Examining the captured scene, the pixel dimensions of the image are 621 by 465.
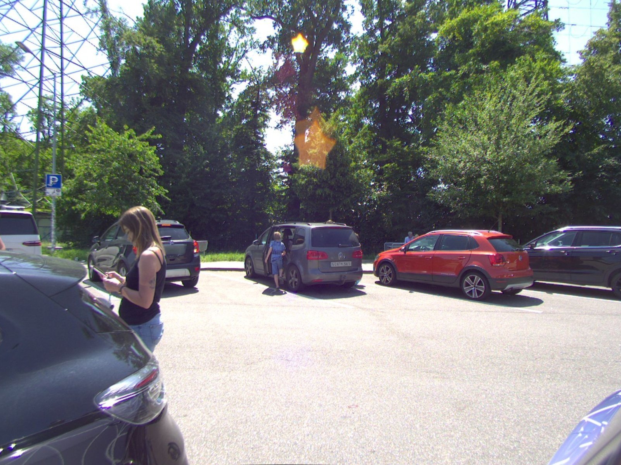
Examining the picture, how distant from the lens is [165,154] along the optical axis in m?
26.3

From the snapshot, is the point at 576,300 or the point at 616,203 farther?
the point at 616,203

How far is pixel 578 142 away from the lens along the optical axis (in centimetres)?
2366

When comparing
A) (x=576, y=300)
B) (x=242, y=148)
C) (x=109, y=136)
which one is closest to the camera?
(x=576, y=300)

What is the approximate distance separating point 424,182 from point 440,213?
7.40 ft

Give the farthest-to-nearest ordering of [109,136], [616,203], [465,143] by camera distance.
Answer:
1. [616,203]
2. [465,143]
3. [109,136]

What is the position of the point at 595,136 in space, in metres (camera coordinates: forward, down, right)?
(22.68, -5.20, 15.96)

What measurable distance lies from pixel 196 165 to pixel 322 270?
1943 centimetres

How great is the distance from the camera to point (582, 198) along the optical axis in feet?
67.9

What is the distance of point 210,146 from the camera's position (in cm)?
2820

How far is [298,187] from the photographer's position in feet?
62.2

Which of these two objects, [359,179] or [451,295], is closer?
[451,295]

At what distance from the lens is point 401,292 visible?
920 centimetres

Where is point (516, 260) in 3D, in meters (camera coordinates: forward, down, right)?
(8.40, 0.57, 4.31)

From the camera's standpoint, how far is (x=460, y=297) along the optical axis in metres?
8.60

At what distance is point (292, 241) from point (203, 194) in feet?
57.7

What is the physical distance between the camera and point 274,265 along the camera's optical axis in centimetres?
923

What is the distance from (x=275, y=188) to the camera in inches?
1246

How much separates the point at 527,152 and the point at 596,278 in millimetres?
8195

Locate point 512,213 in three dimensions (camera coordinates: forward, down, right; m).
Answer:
(22.25, -1.03, 11.22)

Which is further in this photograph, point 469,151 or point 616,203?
point 616,203

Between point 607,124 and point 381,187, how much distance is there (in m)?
12.9

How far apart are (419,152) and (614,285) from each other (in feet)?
57.4
